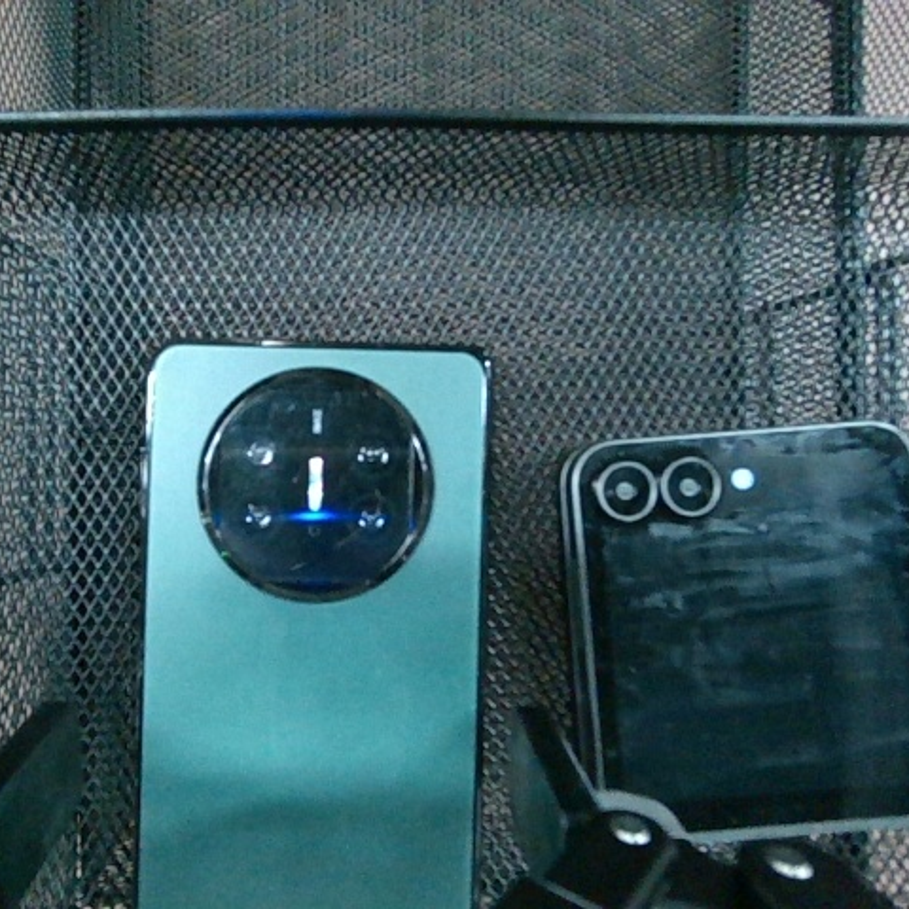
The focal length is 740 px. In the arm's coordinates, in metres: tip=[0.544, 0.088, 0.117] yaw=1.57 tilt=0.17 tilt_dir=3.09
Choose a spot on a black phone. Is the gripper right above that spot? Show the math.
Black phone: at (754, 658)
Spot straight below the gripper: (301, 724)
Gap right in the image: about 0.093 m
Gap up in the image: about 0.017 m
Image right, in the arm's axes = (cos(yaw), sin(yaw)) = (cos(1.57), sin(1.57)) = (0.001, 1.000)
Image up, in the arm's axes = (-sin(yaw), cos(yaw)) = (-1.000, 0.001)
Move = gap right * image right + gap up * image up = 0.093 * (0.001, 1.000) + 0.017 * (-1.000, 0.001) = (-0.017, 0.093) m
Goal = tip + move = (0.544, 0.088) + (-0.017, 0.093) = (0.527, 0.181) m
Length of the move = sqrt((-0.017)^2 + 0.093^2) = 0.095 m
Lined up (within 0.02 m)? 0.095 >= 0.02, so no
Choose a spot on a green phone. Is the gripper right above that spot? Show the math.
Green phone: at (313, 616)
Spot straight below the gripper: (301, 724)
Gap right in the image: about 0.003 m
Gap up in the image: about 0.026 m
Image right, in the arm's axes = (cos(yaw), sin(yaw)) = (cos(1.57), sin(1.57)) = (0.001, 1.000)
Image up, in the arm's axes = (-sin(yaw), cos(yaw)) = (-1.000, 0.001)
Move = gap right * image right + gap up * image up = 0.003 * (0.001, 1.000) + 0.026 * (-1.000, 0.001) = (-0.026, 0.003) m
Goal = tip + move = (0.544, 0.088) + (-0.026, 0.003) = (0.518, 0.091) m
Length of the move = sqrt((-0.026)^2 + 0.003^2) = 0.026 m
Lined up (within 0.02 m)? 0.026 >= 0.02, so no
